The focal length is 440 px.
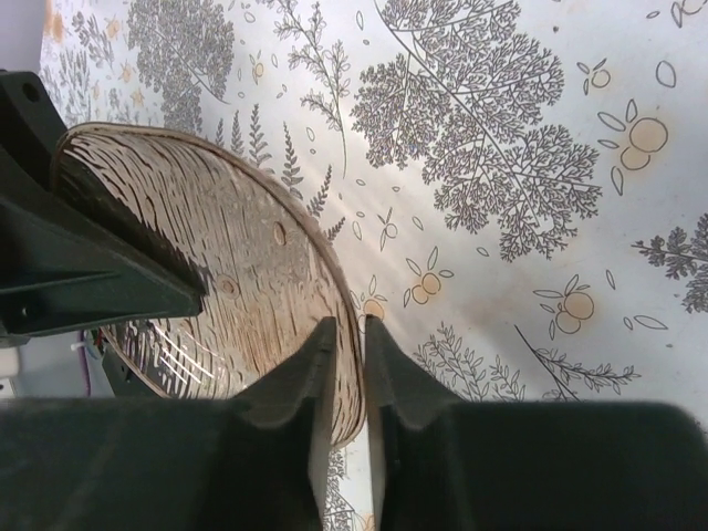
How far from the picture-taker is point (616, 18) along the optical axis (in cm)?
13.8

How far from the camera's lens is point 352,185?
0.712 feet

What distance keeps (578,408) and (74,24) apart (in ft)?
1.810

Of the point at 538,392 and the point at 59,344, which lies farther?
the point at 59,344

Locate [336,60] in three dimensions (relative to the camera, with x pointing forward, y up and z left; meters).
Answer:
(0.215, 0.104, 0.009)

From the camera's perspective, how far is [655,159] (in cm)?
13.6

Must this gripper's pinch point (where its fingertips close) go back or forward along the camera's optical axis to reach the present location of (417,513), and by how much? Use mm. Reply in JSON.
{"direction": "back", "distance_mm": 95}

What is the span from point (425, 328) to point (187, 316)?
10.8cm

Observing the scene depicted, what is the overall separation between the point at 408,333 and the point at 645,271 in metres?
0.099

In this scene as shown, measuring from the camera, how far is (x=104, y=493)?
3.0 centimetres

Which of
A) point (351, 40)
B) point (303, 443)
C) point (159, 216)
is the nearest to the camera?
point (303, 443)

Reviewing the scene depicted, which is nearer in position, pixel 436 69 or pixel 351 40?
pixel 436 69

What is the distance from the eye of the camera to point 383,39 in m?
0.196

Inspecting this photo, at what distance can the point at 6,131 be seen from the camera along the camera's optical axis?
0.177 meters

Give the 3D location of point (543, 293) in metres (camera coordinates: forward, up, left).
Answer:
(0.163, -0.009, -0.071)

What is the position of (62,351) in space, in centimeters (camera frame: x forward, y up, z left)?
(57.3, -10.8, 38.9)

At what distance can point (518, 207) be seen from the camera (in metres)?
0.165

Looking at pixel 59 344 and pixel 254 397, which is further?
pixel 59 344

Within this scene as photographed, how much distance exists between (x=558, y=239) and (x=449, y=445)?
14.0 cm

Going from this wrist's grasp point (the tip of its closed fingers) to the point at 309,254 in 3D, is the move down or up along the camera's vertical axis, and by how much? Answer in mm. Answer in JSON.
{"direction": "up", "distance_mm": 25}

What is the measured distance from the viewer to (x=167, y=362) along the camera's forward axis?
218 millimetres

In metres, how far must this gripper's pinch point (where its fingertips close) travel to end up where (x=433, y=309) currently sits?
0.059

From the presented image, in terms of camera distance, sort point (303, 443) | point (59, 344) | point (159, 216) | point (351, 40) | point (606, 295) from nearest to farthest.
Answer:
point (303, 443) → point (606, 295) → point (159, 216) → point (351, 40) → point (59, 344)

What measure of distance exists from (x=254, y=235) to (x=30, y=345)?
0.723 meters

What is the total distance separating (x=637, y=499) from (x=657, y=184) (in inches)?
5.44

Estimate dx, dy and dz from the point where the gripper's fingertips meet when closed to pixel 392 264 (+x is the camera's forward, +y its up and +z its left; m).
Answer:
(0.058, 0.022, -0.019)

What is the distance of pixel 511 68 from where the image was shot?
0.161m
